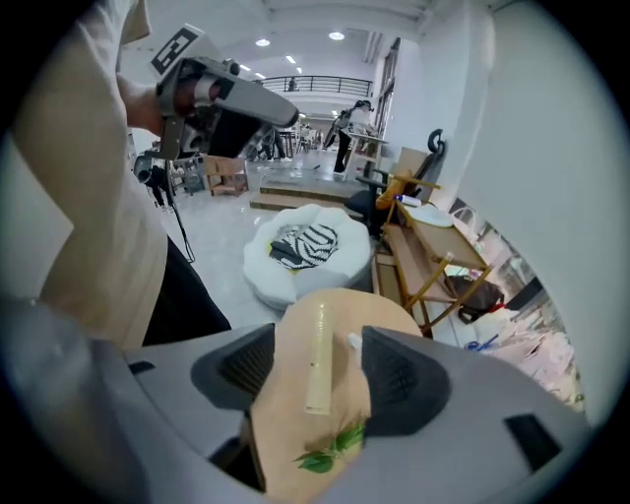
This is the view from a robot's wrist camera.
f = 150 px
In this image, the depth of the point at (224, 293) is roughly 1.007 m.
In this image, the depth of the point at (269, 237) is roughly 1.140 m.
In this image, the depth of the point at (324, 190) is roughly 2.130 m.
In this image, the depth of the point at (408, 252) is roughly 0.808 m.
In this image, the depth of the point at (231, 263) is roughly 1.228 m.
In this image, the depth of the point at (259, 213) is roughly 1.894 m.
